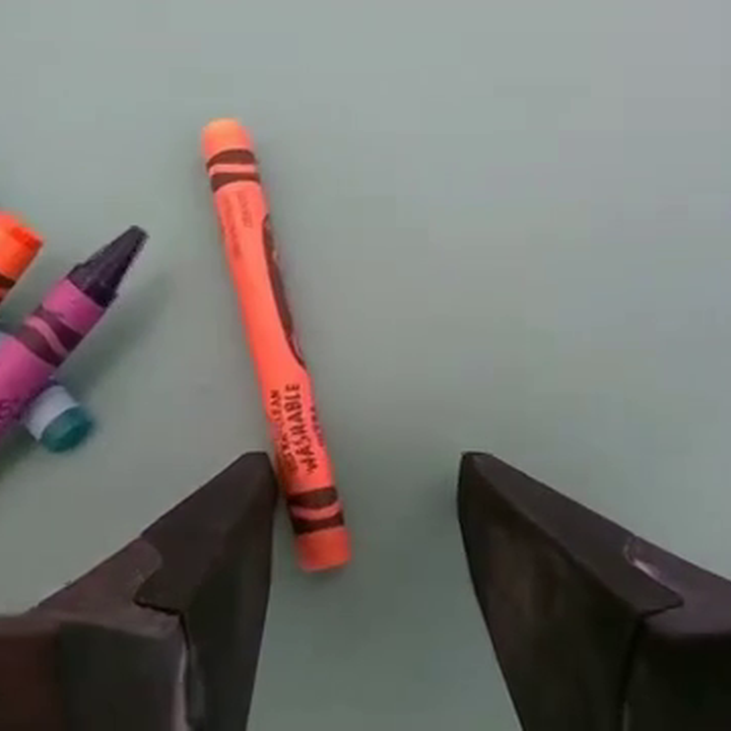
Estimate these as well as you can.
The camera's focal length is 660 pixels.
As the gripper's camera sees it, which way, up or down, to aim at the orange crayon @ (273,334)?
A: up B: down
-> A: up
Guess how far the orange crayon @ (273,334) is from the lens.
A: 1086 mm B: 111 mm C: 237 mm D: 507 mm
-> B: 111 mm
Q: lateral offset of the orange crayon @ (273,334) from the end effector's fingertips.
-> left by 15 mm
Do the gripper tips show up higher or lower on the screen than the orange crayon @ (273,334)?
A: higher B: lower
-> B: lower
